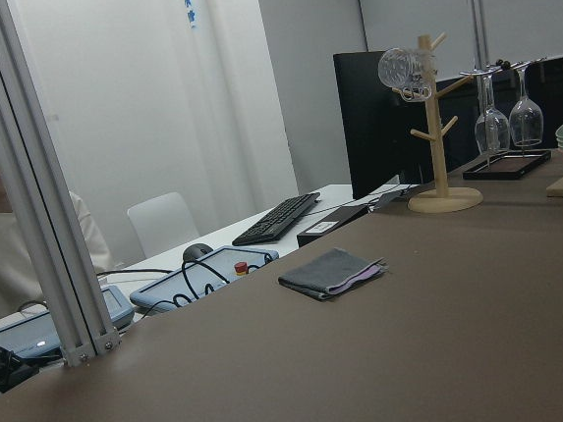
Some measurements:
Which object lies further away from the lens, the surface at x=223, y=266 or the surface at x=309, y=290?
The surface at x=223, y=266
